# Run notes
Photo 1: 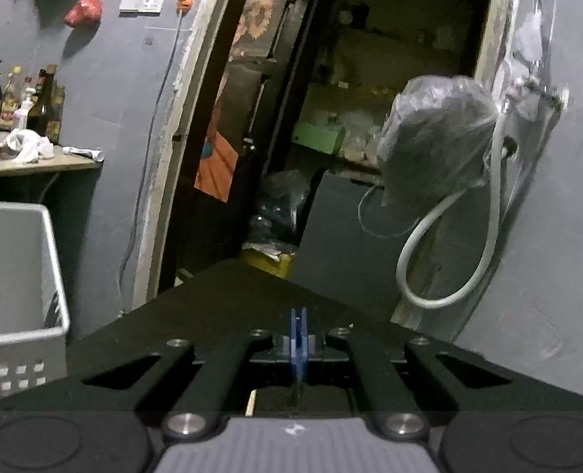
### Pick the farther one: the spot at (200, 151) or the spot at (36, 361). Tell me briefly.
The spot at (200, 151) is the farther one.

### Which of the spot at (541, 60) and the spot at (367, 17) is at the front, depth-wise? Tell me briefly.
The spot at (541, 60) is the nearer one.

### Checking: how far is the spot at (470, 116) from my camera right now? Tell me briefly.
The depth is 548 mm.

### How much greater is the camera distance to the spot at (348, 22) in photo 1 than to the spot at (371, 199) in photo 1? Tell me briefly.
My estimate is 717 mm.

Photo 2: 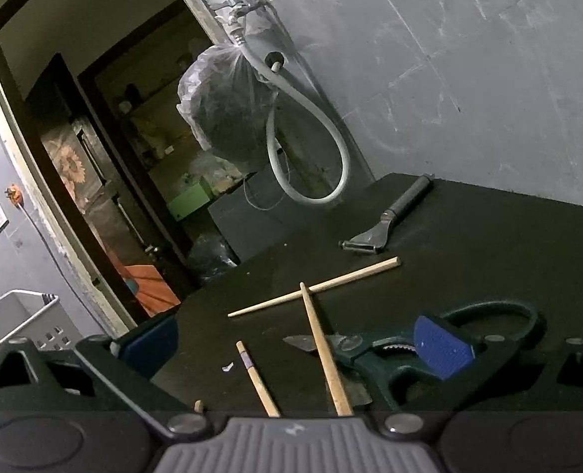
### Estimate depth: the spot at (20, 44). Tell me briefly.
Approximately 1273 mm.

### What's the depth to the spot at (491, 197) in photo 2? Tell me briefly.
Approximately 312 mm.

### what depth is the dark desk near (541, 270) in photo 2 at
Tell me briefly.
The camera is 181 mm from the dark desk near (541, 270) in photo 2.

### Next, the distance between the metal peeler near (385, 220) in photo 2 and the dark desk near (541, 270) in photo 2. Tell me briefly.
232 mm

